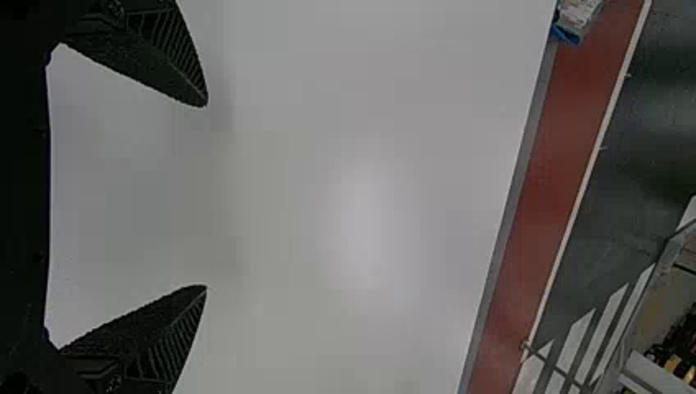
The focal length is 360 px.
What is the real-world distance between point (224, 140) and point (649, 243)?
5.824 metres

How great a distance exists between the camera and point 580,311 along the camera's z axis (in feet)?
12.312

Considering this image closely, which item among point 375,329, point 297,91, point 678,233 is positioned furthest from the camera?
point 678,233

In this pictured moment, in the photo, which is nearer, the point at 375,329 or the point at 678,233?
the point at 375,329

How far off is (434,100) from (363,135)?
0.280ft

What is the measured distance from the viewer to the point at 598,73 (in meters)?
2.169

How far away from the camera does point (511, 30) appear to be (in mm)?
365

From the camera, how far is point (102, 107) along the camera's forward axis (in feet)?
0.650

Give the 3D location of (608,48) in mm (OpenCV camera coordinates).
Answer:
(1574, -891, 2129)

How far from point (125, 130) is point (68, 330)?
0.460ft

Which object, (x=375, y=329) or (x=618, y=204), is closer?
(x=375, y=329)

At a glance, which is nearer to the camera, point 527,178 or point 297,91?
point 297,91

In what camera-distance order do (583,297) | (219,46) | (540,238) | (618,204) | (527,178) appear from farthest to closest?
1. (583,297)
2. (618,204)
3. (540,238)
4. (527,178)
5. (219,46)

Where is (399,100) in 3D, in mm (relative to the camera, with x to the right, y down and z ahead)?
(46, -85, 318)

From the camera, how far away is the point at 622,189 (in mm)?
3173

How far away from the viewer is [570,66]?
1954mm

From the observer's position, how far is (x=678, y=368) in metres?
5.940

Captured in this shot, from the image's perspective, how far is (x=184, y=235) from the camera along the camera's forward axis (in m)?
0.253

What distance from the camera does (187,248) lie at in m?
0.258

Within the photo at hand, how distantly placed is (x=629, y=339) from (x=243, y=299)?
24.196 ft

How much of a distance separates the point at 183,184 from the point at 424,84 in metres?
0.223

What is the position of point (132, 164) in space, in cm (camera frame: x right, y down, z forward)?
(-13.3, -1.9, 21.8)

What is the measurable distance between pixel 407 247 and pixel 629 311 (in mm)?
6441
